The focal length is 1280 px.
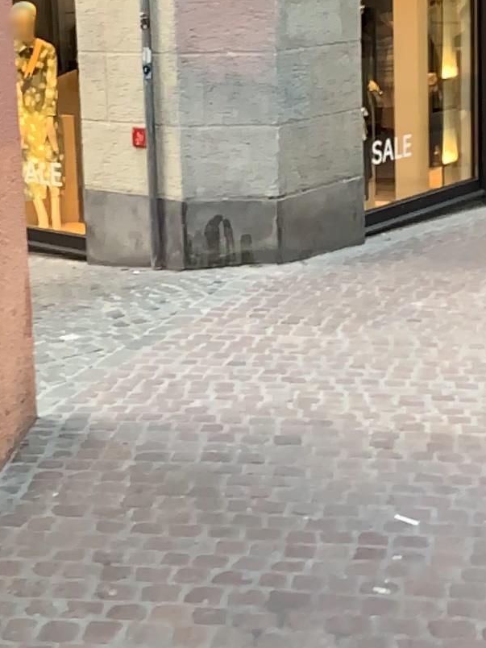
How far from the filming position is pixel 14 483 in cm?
411

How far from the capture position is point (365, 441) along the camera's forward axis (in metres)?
4.52

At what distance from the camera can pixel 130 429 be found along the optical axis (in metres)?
4.68

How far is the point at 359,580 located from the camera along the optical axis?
340cm
